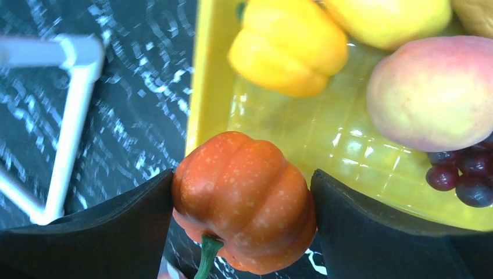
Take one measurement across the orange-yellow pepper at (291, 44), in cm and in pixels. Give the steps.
Real span ≈ 7.8 cm
Edge pixels: (241, 26), (344, 64)
Apparent span = √((344 - 241)² + (64 - 26)²) = 110 px
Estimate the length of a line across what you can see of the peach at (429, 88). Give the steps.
Real span ≈ 6.8 cm
Edge pixels: (429, 38), (429, 151)
Apparent span = 151 - 38 = 113 px
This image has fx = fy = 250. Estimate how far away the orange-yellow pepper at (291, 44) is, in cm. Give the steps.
Depth = focal length × real span / apparent span = 250 × 7.8 / 110 = 17.7 cm
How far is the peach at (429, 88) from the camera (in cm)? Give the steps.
Depth = focal length × real span / apparent span = 250 × 6.8 / 113 = 15.0 cm
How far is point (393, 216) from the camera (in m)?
0.078
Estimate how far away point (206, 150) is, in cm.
13.0
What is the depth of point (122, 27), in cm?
29.2
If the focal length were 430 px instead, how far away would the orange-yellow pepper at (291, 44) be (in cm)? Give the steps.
Depth = focal length × real span / apparent span = 430 × 7.8 / 110 = 30.5 cm
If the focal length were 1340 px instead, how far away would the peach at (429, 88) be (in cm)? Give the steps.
Depth = focal length × real span / apparent span = 1340 × 6.8 / 113 = 80.6 cm
